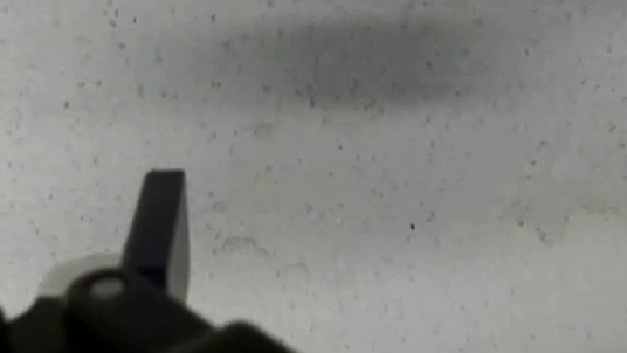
Operator: From where this photo was taken, how far away is the point at (405,296)? (Unit: centimeters) No need to be exact. Write numbers in words.
Robot: forty-two centimetres
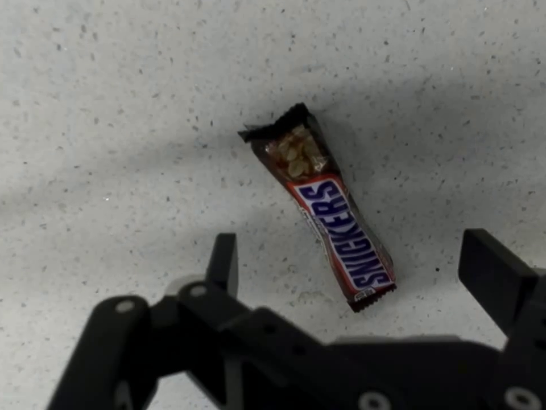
Operator: From where this photo was taken, how far away is the point at (223,304)? (Unit: centimeters) No need to be exact. Write numbers in words.
Robot: eleven centimetres
